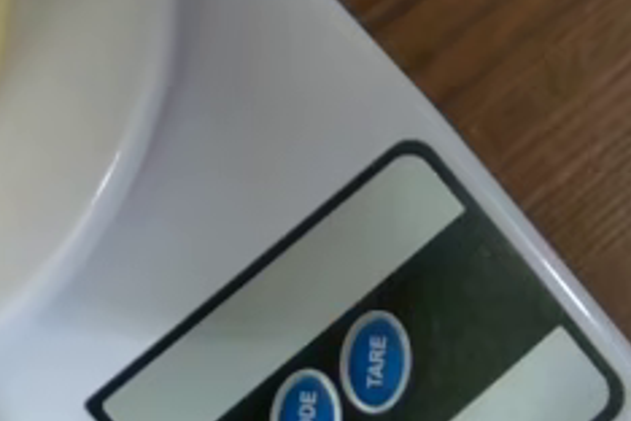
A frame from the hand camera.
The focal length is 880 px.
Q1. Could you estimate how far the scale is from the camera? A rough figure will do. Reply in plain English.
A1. Maybe 0.14 m.

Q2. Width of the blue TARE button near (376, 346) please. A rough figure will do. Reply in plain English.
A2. I'd say 0.01 m.

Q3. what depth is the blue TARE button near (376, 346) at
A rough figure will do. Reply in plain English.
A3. Its depth is about 0.14 m.

